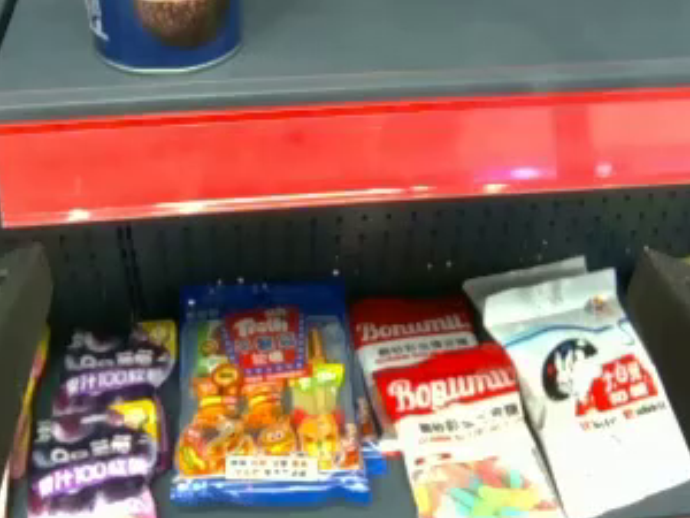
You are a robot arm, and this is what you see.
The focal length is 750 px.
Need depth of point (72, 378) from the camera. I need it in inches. about 26.9 inches
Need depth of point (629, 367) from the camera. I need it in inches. about 27.5 inches
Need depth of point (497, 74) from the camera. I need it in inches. about 12.7 inches
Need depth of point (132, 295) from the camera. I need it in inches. about 29.3 inches
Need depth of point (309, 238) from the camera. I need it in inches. about 29.8 inches
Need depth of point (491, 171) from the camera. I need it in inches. about 12.7 inches
